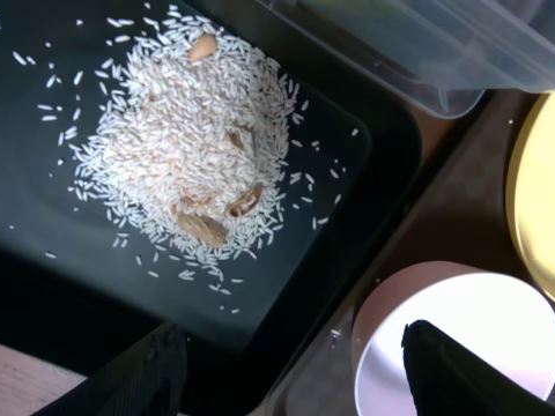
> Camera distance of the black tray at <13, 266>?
From the lens, the black tray at <13, 266> is about 20.4 cm away.
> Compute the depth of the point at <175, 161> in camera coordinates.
The depth of the point at <175, 161> is 19.5 cm.
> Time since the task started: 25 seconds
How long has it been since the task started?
25 seconds
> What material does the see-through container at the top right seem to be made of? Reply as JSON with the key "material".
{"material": "plastic"}
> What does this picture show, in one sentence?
A pile of white rice-like grains with a few brown pieces sits on a black tray, next to a clear container, a pink round container and part of a yellow round item.
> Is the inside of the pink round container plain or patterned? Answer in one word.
Plain
